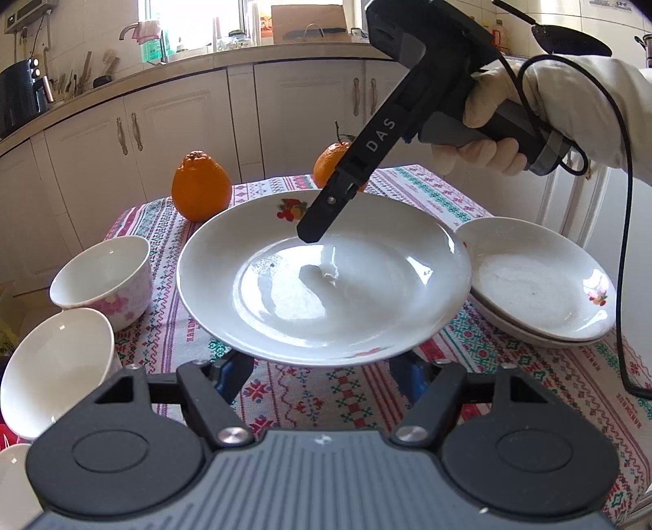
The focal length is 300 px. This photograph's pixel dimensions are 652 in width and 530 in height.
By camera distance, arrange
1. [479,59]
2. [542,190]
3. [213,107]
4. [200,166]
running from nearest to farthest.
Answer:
[479,59]
[200,166]
[542,190]
[213,107]

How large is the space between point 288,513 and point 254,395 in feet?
0.510

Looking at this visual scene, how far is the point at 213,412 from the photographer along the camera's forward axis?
0.067 metres

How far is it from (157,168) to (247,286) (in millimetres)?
976

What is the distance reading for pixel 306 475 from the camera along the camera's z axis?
47mm

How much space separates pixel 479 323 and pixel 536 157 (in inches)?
5.58

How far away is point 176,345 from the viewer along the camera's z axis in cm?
21.6

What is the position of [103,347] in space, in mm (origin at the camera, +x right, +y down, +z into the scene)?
(-150, 50, 164)

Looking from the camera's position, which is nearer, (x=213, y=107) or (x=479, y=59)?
(x=479, y=59)

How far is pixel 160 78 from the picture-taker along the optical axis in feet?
2.323

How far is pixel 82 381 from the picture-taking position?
162mm

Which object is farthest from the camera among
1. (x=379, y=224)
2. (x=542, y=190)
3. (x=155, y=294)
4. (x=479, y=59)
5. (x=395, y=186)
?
(x=542, y=190)

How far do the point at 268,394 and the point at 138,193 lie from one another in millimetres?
1061

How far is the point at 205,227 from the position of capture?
0.634 feet

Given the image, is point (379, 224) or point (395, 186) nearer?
point (379, 224)

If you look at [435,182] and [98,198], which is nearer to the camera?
[435,182]

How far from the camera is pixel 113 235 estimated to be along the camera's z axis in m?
0.368

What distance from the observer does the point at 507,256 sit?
0.281 m

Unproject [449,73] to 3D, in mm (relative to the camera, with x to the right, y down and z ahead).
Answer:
(77, -122, 144)

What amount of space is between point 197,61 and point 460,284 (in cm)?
98.2

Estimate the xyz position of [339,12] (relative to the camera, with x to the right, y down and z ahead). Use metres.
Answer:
(0.077, -1.261, 1.058)

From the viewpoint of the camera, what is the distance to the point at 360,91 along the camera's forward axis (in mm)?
928

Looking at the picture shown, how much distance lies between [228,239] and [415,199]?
0.310 meters
